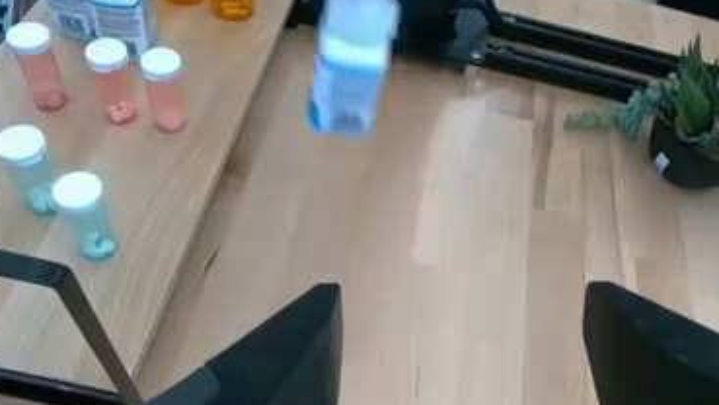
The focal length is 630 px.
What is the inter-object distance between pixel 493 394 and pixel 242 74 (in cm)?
32.1

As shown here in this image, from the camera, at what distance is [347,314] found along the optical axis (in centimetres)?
45.7

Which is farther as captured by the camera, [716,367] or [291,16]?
[291,16]

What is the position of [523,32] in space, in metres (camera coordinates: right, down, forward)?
(0.175, -0.182, 0.660)

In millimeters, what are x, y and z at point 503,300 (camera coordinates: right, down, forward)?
(112, 76, 478)

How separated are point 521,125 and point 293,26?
9.72 inches

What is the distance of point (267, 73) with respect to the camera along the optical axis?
59.5cm

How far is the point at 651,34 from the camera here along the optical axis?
2.333 feet

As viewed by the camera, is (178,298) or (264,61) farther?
(264,61)

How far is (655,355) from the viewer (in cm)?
7.8

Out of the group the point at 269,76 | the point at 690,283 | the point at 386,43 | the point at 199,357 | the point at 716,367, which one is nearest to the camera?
the point at 716,367

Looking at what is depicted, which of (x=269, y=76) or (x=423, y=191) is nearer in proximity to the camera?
(x=423, y=191)

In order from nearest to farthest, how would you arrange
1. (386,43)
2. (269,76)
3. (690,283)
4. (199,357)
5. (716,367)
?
1. (716,367)
2. (386,43)
3. (199,357)
4. (690,283)
5. (269,76)

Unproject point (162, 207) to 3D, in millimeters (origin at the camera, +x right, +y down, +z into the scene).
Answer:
(-134, 4, 440)

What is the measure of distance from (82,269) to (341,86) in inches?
8.01

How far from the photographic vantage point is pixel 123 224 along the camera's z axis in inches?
16.84

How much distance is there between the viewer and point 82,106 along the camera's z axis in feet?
1.588

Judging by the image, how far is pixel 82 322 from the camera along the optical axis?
0.280m

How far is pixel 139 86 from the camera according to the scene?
0.503m

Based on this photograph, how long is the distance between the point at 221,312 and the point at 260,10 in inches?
11.18

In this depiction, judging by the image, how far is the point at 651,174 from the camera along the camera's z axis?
0.579 metres

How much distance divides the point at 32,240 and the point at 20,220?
0.060 feet

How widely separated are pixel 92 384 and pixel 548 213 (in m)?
0.373
